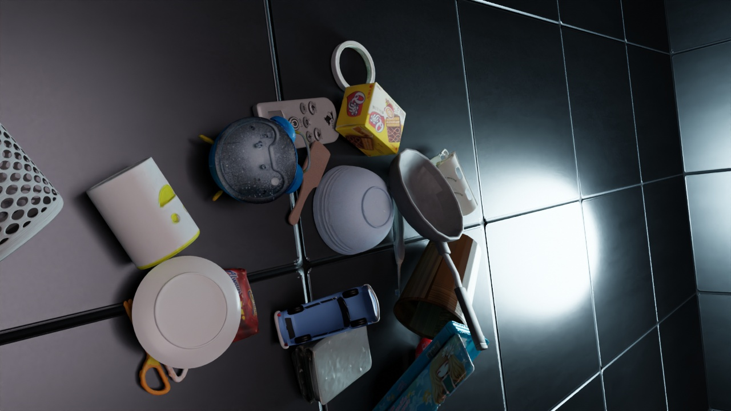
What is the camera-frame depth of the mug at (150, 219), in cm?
60.9
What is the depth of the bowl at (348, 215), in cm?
85.4
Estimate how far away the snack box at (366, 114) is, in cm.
87.9
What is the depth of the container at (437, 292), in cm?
94.9
